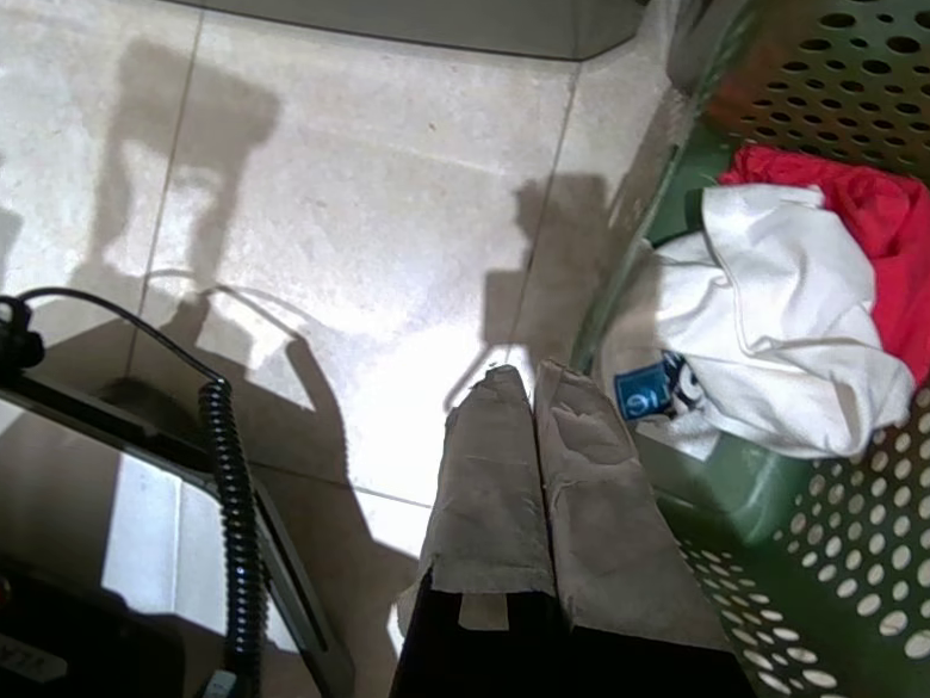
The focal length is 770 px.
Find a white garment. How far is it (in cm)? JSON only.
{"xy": [752, 292], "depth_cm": 57.5}
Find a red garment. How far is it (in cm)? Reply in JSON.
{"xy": [885, 205], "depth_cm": 56.5}
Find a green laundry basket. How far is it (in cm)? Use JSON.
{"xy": [896, 563], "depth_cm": 55.8}
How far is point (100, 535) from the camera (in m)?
0.495
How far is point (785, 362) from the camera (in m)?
0.583
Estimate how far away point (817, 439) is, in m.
0.595
